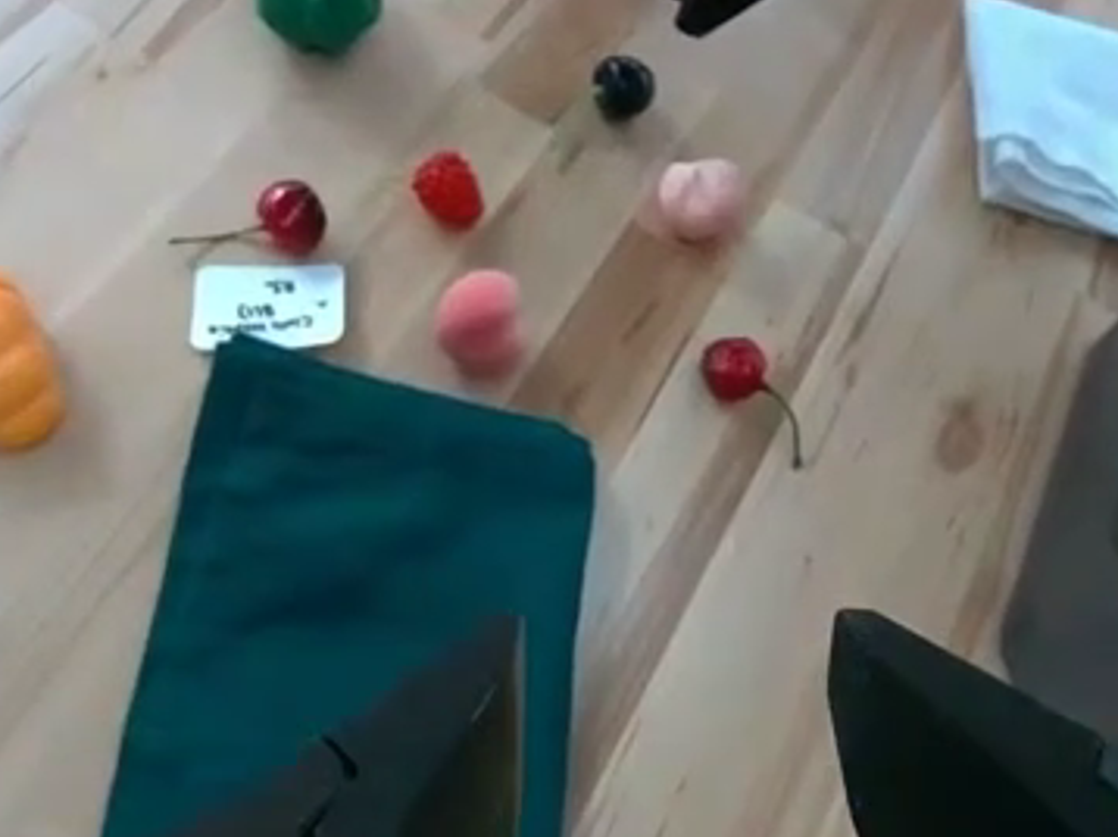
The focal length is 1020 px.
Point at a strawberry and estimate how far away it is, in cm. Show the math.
Location: (448, 182)
Endpoints: (423, 163), (480, 221)
Span in the image = sqrt((480 - 423)^2 + (221 - 163)^2) = 81 px
Physical span ≈ 2.8 cm
Depth = focal length * physical span / span in the image = 1020 * 2.8 / 81 = 35.3 cm
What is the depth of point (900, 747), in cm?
8.6
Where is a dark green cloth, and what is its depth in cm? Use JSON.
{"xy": [385, 504], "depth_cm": 31.7}
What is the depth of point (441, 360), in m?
0.35
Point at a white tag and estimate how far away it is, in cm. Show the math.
Location: (279, 304)
Endpoints: (195, 309), (345, 309)
Span in the image = 345 - 195 = 150 px
Physical span ≈ 4.9 cm
Depth = focal length * physical span / span in the image = 1020 * 4.9 / 150 = 33.3 cm
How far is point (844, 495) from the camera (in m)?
0.37
